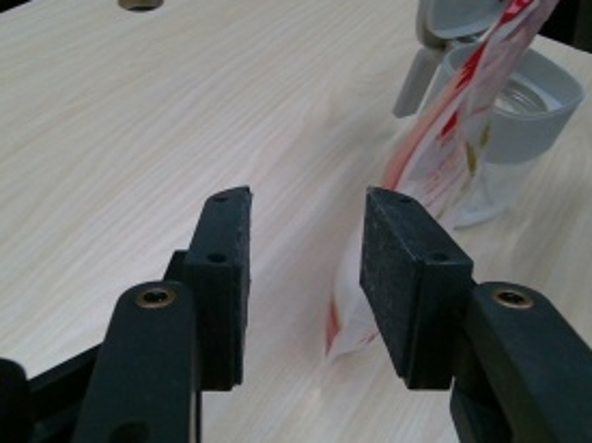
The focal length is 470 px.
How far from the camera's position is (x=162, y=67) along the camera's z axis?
1.418 ft

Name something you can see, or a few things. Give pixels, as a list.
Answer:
- jar [519,108]
- bag [435,153]

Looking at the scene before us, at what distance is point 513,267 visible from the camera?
12.81 inches

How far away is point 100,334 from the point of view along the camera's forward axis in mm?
262

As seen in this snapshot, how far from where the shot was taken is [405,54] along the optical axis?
0.490 m

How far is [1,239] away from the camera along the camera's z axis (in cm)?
29.4

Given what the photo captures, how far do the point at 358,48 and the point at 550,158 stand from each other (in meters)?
0.214

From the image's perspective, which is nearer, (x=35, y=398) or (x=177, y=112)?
(x=35, y=398)

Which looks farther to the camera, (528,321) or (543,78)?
(543,78)

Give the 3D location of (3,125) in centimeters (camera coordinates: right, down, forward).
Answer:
(-23.3, -7.6, 36.2)

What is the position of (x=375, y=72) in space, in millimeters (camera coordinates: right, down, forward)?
(77, -146, 463)

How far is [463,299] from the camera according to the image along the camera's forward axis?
0.081 meters

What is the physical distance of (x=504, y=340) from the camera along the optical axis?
2.61 inches

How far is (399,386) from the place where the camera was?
0.863 feet

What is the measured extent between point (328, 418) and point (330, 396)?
0.012 metres

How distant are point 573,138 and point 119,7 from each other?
1.539 feet

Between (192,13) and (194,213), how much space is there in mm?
282

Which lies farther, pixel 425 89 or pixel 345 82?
pixel 345 82
